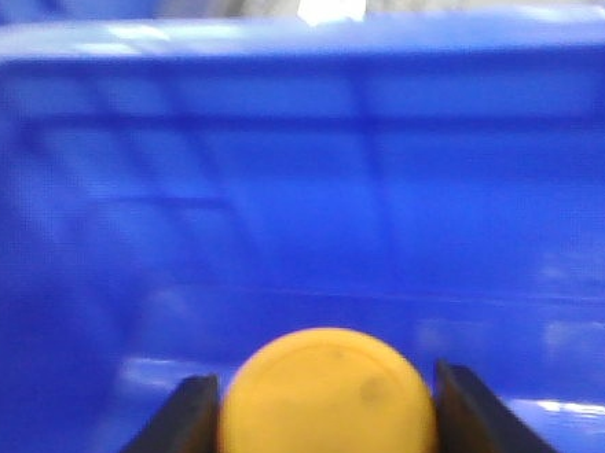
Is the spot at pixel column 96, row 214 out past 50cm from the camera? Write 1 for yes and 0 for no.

0

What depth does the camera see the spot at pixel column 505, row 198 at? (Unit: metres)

Roughly 0.224m from the viewpoint.

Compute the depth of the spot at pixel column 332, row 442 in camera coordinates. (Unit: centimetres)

I'd estimate 9.6cm.

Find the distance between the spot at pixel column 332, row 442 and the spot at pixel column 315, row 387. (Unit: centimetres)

0.9cm or so.

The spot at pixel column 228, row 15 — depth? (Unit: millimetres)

Looks like 466mm.

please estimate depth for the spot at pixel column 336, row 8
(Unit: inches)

Estimated at 18.0in.

